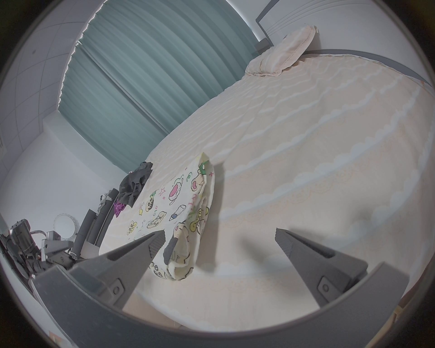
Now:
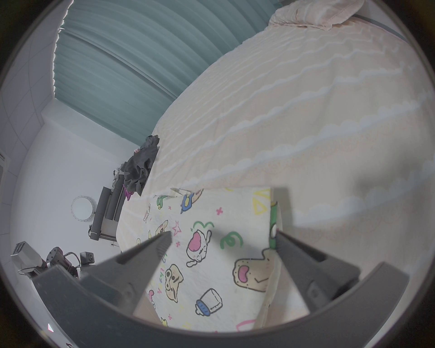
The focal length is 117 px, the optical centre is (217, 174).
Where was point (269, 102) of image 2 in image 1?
[225, 131]
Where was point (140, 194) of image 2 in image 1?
[131, 206]
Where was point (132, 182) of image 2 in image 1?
[126, 195]
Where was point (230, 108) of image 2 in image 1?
[206, 137]
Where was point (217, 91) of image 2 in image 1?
[200, 128]
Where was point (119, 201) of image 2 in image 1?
[104, 223]
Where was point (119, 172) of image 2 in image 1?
[106, 197]
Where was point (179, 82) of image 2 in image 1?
[172, 120]
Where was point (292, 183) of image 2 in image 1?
[228, 161]
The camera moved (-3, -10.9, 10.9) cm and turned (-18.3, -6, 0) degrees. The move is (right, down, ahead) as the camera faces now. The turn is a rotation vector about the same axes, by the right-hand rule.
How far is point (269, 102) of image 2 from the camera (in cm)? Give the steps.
Match in image 1: (225, 131)
Lens distortion: too large to triangulate
Depth: about 17.1 cm
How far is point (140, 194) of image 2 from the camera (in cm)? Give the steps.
Match in image 1: (131, 206)
Lens distortion: too large to triangulate
Depth: about 50.4 cm
